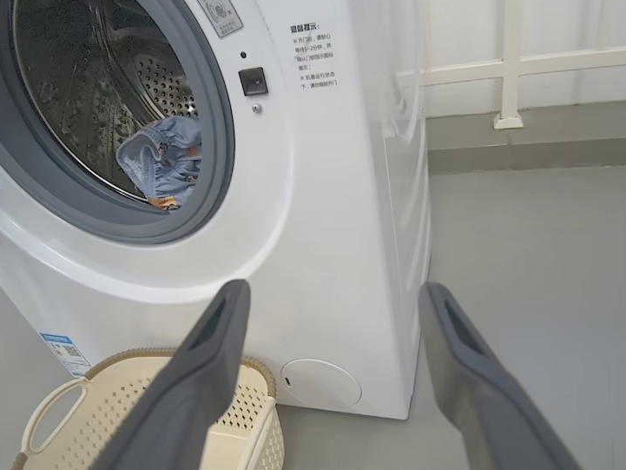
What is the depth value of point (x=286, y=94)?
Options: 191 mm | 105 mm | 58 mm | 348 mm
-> 348 mm
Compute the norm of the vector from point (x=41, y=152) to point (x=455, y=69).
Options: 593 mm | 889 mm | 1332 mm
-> 889 mm
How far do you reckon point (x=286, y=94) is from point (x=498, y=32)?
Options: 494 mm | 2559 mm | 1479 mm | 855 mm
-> 855 mm
